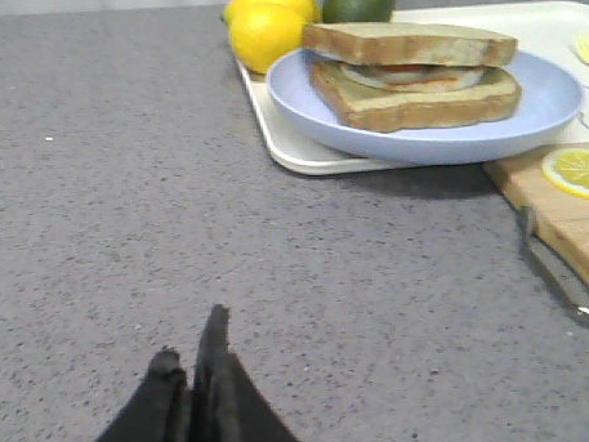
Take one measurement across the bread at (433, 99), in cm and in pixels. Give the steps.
Actual size ≈ 14.2 cm
Edges: (319, 95), (517, 102)
Apparent size = √((517 - 319)² + (102 - 95)²) = 198 px
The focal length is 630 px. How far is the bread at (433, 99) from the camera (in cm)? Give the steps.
Depth = focal length · actual size / apparent size = 630 · 14.2 / 198 = 45.2 cm
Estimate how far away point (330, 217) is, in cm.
41.7
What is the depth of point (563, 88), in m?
0.464
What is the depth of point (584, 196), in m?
0.395
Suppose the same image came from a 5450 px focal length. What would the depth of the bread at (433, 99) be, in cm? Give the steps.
Depth = focal length · actual size / apparent size = 5450 · 14.2 / 198 = 390.9 cm
